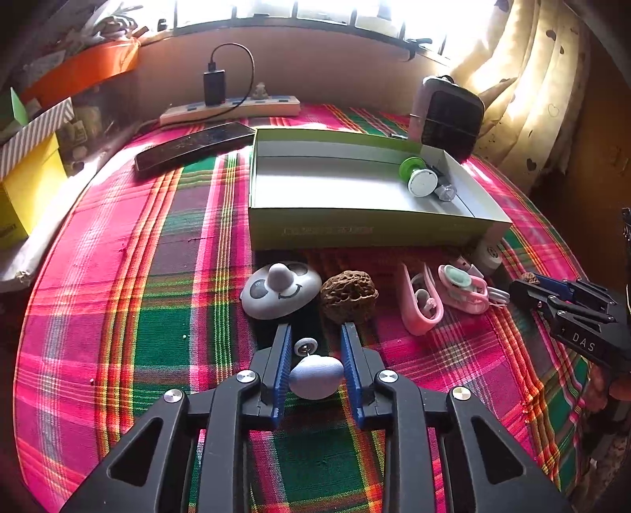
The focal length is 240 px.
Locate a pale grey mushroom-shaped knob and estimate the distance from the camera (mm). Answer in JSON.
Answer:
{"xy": [316, 377], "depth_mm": 96}

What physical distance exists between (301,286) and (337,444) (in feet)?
0.272

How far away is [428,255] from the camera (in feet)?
0.595

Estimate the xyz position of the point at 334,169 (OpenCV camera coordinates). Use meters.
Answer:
(0.020, -0.103, 0.242)

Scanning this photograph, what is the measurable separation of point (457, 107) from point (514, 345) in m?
0.319

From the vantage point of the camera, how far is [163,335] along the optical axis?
0.116 m

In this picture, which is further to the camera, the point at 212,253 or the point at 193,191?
the point at 193,191

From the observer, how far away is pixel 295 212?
0.451ft

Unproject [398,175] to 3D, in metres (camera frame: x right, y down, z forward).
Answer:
(0.097, -0.107, 0.256)

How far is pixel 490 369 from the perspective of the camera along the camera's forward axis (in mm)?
122

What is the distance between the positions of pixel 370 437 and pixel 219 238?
15.9 centimetres

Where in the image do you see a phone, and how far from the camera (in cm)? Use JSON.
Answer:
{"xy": [193, 144], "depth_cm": 24.4}

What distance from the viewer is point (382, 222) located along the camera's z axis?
0.156 metres

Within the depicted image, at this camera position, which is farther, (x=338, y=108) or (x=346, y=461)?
(x=338, y=108)

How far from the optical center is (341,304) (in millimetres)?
121

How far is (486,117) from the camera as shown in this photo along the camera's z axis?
1.530 feet

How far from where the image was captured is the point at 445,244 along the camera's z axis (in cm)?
18.8

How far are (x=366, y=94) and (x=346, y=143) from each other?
398 millimetres

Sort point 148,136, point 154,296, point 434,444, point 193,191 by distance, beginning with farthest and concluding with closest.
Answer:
point 148,136
point 193,191
point 154,296
point 434,444
